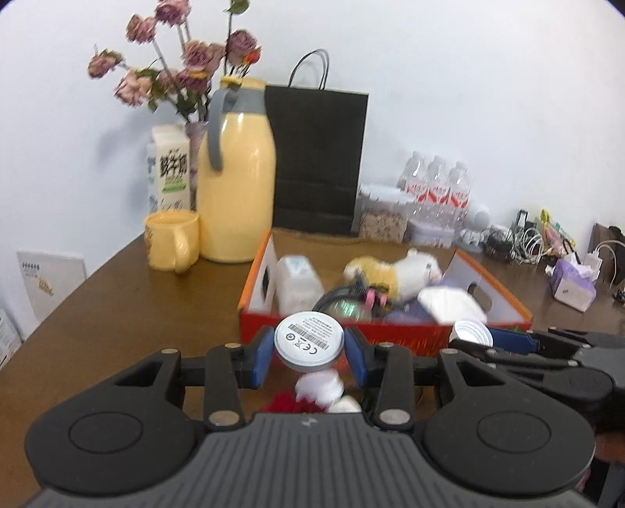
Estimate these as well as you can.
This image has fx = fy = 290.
The distance between the lens and the surface at (x=235, y=143) is sixteen inches.
From the look of it, the round white disc at pixel (x=309, y=341) is five inches from the camera.
The distance from the camera to the table at pixel (x=117, y=313) is twelve inches.
Measured from the camera, the surface at (x=411, y=228) is twenty-five inches away.
The surface at (x=77, y=257) has a depth from the camera of twenty-nine inches.
